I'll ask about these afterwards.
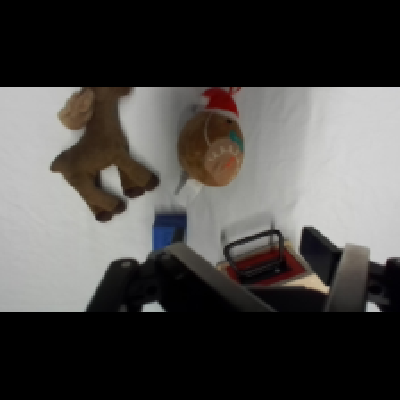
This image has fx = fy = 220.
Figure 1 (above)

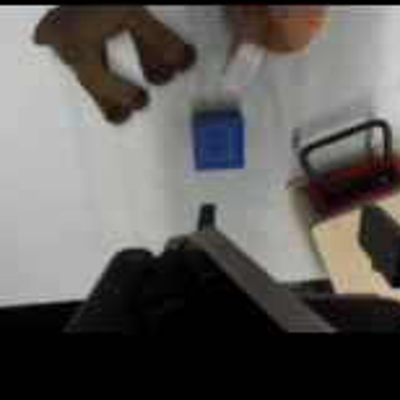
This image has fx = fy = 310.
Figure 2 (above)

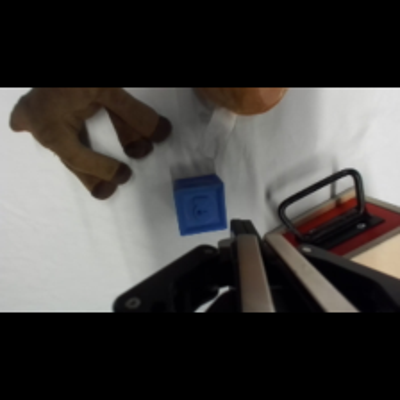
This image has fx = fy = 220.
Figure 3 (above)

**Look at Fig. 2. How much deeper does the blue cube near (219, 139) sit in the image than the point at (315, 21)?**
Roughly 7.2 centimeters.

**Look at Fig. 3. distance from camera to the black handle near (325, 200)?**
31.3 centimeters from the camera.

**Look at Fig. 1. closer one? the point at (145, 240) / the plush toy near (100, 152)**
The plush toy near (100, 152).

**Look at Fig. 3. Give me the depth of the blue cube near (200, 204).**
Estimated at 24.5 centimeters.

